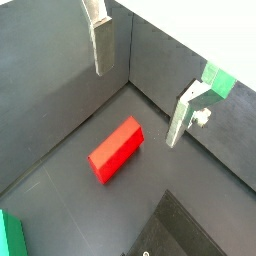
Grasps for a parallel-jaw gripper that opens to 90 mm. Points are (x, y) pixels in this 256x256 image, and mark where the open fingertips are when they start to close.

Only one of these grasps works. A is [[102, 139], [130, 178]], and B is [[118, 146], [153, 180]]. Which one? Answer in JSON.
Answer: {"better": "A", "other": "finger_hits_object"}

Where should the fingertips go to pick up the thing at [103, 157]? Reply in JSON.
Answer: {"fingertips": [[103, 138], [135, 170]]}

